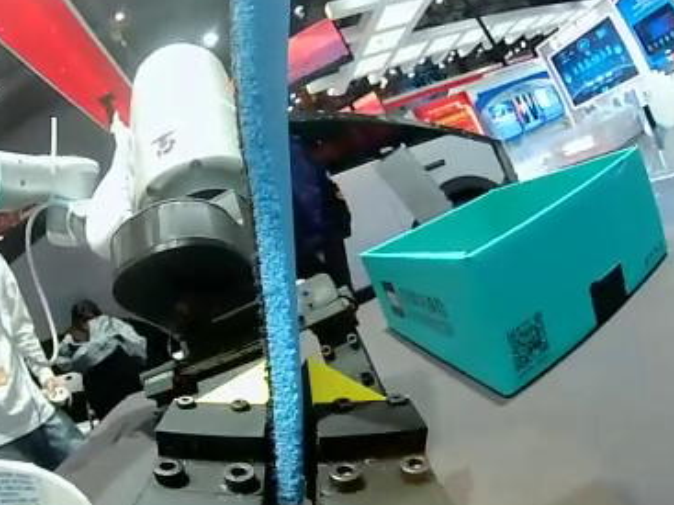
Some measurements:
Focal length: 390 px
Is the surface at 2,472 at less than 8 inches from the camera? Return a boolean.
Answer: true
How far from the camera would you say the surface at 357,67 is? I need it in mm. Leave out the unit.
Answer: 6761
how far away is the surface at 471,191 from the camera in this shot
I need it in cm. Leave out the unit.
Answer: 282.8
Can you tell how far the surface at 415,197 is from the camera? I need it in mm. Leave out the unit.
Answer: 811
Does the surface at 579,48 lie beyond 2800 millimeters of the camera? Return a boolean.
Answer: true
